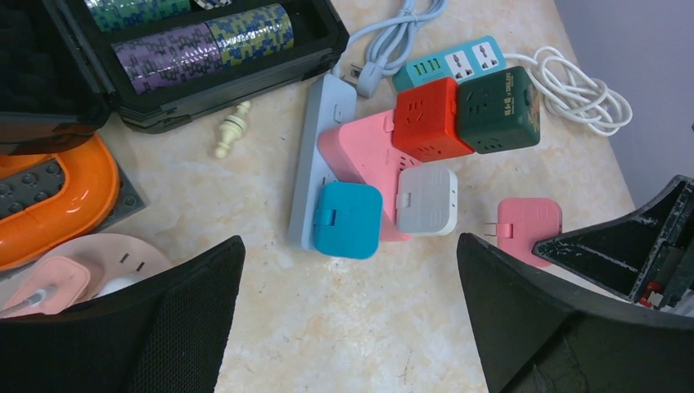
Q: Measuring the red cube socket located at (x=425, y=134)'s sideways offset from the gripper along the camera's left-to-right axis, is it positive or negative? Format: JSON
A: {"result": "positive"}
Q: Taking image rows numbered from the bottom, is the row of the pink adapter located at (x=529, y=219) minus the row of the blue extension socket located at (x=473, y=59) negative or positive? Format: JSON
A: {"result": "negative"}
Q: If I poke the right side of the white power strip located at (x=331, y=106), as seen in the image, does it move closer to the pink adapter located at (x=529, y=219)? Format: JSON
A: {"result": "no"}
Q: The pink adapter located at (x=529, y=219) should sit in the middle of the final image. Adding canvas is not allowed, only trimming: which side, left or right? Format: JSON
A: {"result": "left"}
Q: Would shifting the gripper to the left, as the camera sees it, shrink its sideways misalignment with the red cube socket located at (x=425, y=134)? Format: JSON
A: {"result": "no"}
